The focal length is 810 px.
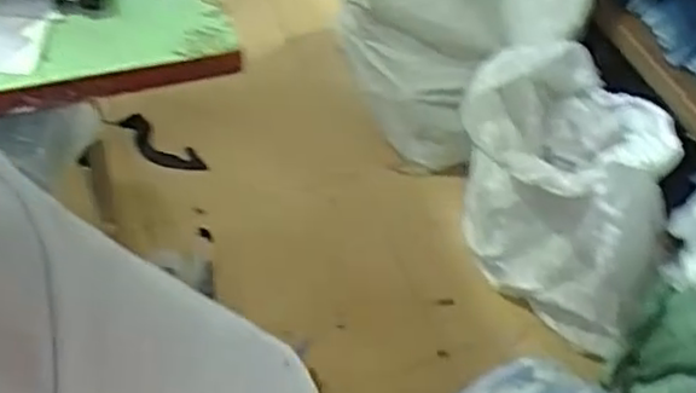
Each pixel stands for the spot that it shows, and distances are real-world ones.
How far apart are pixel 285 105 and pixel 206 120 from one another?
0.642 feet

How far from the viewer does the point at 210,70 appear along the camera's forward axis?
3.478 ft

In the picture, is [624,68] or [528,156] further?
[624,68]

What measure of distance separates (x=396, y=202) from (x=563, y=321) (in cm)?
45.3

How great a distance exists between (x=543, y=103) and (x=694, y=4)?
38.4 centimetres

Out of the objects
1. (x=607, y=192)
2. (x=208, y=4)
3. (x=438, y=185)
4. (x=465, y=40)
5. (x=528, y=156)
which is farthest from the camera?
(x=438, y=185)

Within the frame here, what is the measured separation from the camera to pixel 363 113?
1950mm

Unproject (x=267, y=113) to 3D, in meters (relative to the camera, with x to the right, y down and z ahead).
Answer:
(-0.195, -0.202, 1.973)

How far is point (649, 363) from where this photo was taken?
4.712 feet

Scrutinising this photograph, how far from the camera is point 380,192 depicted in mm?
1894

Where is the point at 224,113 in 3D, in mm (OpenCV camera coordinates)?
(-298, -201, 1963)

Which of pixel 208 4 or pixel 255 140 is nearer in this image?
pixel 208 4

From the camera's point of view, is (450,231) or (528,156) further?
(450,231)

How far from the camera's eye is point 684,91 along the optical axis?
1.614 metres

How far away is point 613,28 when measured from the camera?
1.677 meters

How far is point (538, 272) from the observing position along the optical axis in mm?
1691

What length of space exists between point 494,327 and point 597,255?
32.0 cm

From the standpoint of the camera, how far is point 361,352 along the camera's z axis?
5.544 feet

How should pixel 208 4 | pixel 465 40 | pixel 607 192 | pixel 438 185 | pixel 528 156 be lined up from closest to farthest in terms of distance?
pixel 208 4 → pixel 607 192 → pixel 528 156 → pixel 465 40 → pixel 438 185

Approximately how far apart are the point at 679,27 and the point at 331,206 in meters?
0.845

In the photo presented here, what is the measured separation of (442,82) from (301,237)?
1.514 ft

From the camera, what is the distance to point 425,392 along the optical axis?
1.626 meters

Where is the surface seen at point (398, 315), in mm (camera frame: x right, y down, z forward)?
(107, 252, 1746)
